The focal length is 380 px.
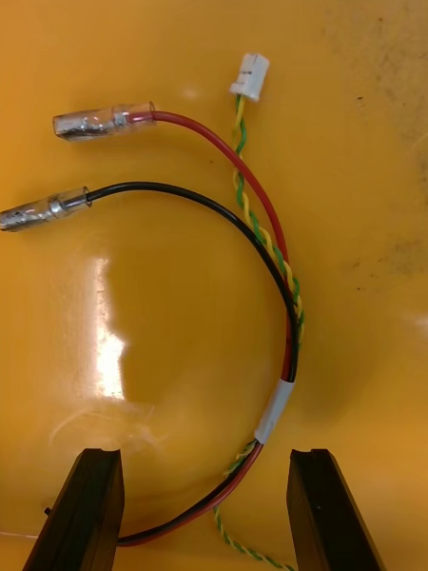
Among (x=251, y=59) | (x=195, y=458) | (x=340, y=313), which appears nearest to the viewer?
(x=251, y=59)

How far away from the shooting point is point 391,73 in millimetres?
80

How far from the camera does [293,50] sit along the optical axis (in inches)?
3.09

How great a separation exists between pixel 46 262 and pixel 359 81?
87 millimetres

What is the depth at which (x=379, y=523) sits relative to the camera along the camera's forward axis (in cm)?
13.5

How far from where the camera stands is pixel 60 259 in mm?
98

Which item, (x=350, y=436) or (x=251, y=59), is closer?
(x=251, y=59)

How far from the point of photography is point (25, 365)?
0.364ft

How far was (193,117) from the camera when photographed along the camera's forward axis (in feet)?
0.28

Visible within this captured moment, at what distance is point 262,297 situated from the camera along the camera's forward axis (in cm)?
10.1

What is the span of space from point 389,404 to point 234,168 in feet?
0.28

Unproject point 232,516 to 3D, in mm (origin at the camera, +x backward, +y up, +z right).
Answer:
(-135, -83, 7)

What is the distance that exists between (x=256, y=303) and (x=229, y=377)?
0.083 feet

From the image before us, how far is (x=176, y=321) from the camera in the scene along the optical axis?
0.342 ft

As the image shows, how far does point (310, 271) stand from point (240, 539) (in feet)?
0.35

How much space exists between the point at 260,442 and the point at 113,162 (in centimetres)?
9.1

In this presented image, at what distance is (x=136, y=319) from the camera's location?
104 millimetres

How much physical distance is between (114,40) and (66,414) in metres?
0.10

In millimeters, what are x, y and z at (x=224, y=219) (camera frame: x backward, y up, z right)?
(-93, 16, 3)

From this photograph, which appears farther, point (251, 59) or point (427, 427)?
point (427, 427)

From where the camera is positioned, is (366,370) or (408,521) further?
(408,521)

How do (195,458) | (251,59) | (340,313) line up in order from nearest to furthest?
(251,59) → (340,313) → (195,458)

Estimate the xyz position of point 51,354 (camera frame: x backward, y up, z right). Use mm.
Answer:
(-109, -20, -48)
